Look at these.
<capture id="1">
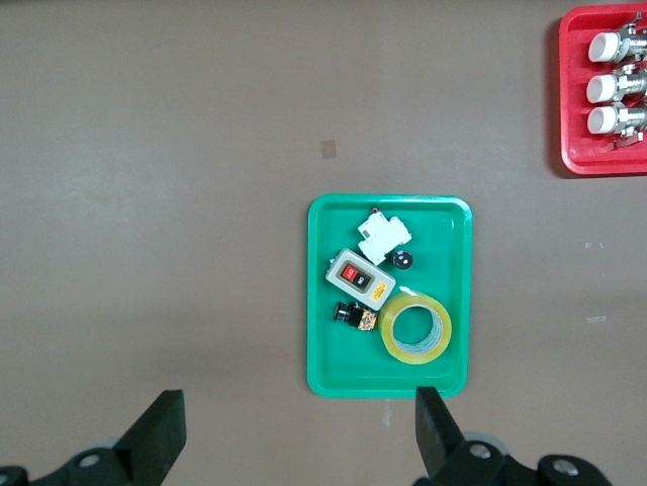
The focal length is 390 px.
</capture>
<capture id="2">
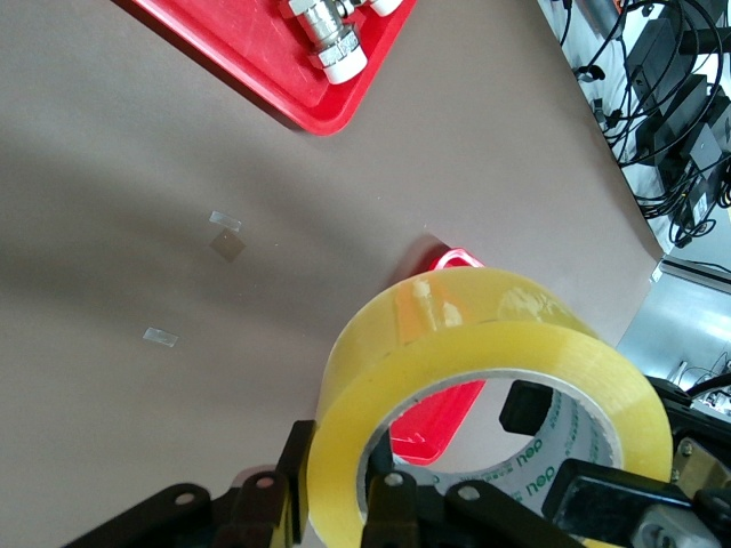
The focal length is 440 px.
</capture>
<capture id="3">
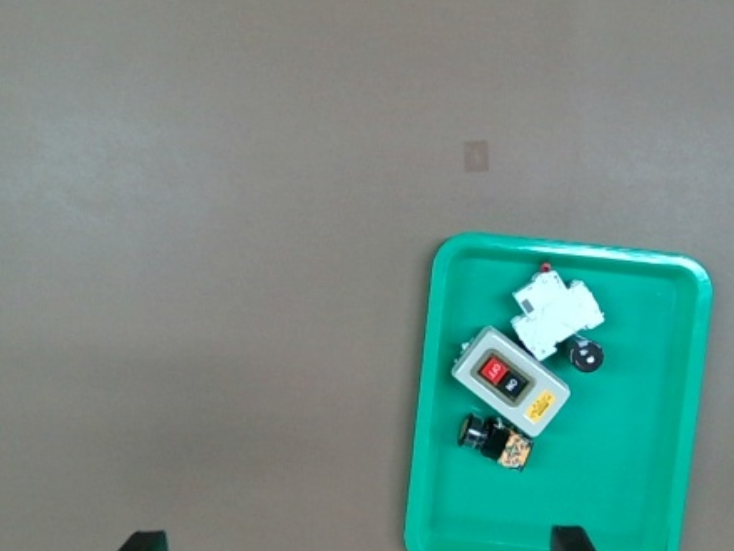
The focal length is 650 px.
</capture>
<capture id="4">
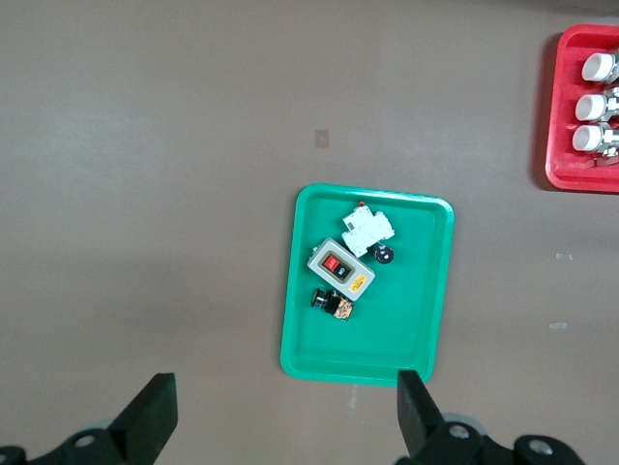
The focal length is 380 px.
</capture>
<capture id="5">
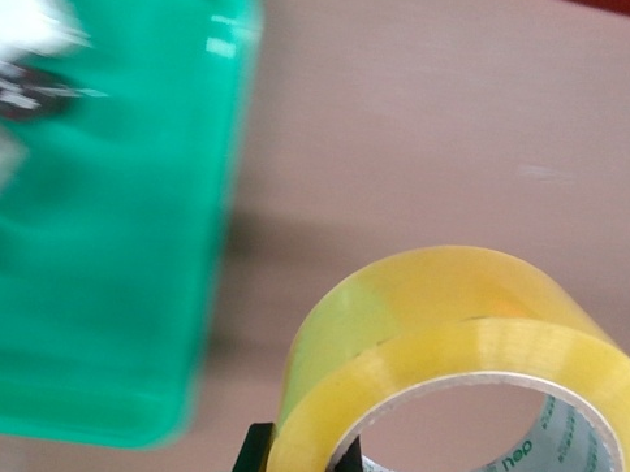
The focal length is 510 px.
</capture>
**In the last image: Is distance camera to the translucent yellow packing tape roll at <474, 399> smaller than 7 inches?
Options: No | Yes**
No

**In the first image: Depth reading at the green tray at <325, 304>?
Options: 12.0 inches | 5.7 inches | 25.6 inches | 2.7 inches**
25.6 inches

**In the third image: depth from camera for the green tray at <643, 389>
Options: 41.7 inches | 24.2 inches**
24.2 inches

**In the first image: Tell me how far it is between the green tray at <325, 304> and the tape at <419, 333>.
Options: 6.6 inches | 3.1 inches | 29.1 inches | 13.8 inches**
6.6 inches

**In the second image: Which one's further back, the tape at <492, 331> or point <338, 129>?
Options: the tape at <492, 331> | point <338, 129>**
point <338, 129>

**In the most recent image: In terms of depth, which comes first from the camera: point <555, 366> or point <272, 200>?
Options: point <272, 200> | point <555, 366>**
point <555, 366>

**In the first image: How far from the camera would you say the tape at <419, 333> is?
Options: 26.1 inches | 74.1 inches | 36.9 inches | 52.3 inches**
26.1 inches

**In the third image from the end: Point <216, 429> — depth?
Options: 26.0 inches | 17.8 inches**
26.0 inches

